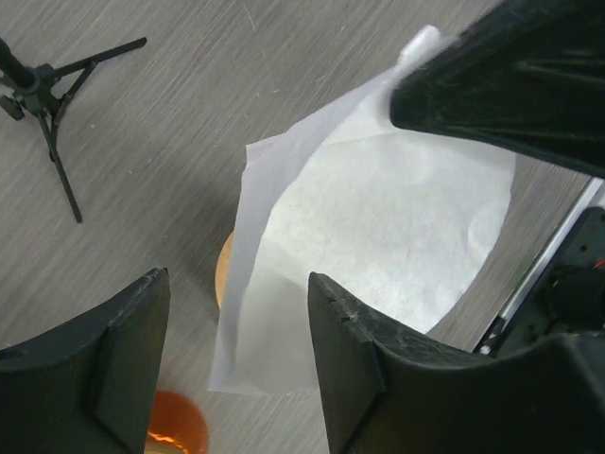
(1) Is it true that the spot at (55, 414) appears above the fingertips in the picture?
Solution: No.
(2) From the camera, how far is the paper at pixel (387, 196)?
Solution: Maybe 0.140 metres.
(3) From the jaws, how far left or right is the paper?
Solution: Approximately 0.052 metres right.
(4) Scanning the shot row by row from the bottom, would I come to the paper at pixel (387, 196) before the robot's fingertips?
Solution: No.
